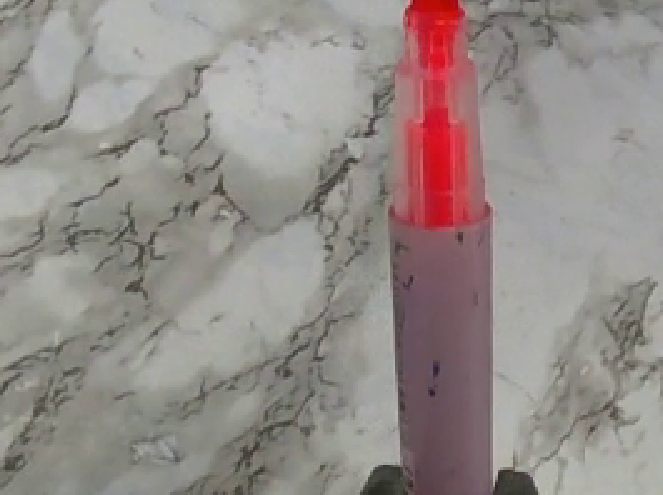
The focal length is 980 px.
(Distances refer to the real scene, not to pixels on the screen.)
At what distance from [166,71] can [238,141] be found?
0.027 metres

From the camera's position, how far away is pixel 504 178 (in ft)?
1.151

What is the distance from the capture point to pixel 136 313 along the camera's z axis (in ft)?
0.847

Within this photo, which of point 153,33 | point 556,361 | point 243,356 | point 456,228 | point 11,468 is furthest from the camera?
point 556,361

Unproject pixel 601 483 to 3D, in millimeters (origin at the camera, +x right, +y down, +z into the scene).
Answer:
(88, 77, 308)

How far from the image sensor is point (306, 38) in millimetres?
333

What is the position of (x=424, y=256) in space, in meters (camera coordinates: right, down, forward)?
(0.010, 0.001, 0.102)

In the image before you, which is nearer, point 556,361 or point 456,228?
point 456,228

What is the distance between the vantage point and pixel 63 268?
25.4cm

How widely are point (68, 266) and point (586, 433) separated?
0.168m

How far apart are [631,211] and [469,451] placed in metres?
0.291

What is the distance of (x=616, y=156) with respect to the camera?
391mm

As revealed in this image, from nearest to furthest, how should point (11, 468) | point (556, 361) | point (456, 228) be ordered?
point (456, 228) → point (11, 468) → point (556, 361)

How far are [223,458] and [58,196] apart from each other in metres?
0.078

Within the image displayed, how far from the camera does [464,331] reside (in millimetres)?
105

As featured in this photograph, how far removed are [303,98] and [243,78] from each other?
0.065 ft

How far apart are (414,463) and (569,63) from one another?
1.043ft

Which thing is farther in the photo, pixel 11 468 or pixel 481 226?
pixel 11 468

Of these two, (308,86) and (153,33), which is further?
(308,86)

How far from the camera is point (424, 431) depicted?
0.362 feet

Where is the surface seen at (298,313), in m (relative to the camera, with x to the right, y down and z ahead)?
(-0.009, 0.019, 0.282)

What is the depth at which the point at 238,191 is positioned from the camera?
0.956ft

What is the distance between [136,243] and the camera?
0.878 ft
